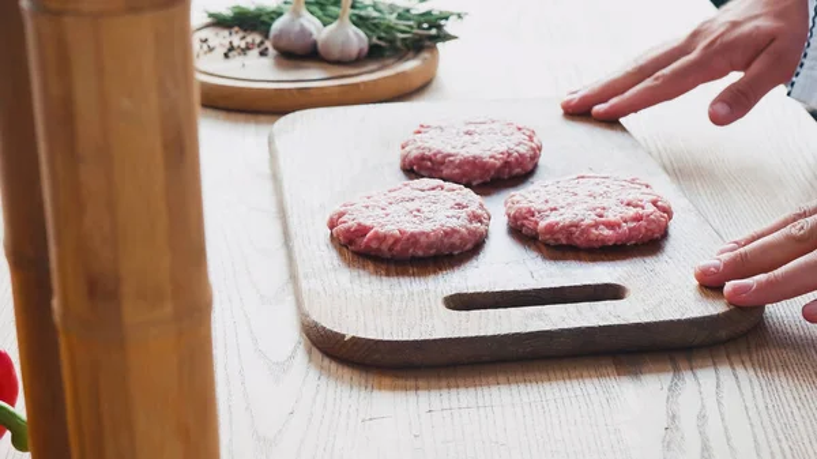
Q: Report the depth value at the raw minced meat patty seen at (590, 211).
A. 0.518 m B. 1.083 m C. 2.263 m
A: B.
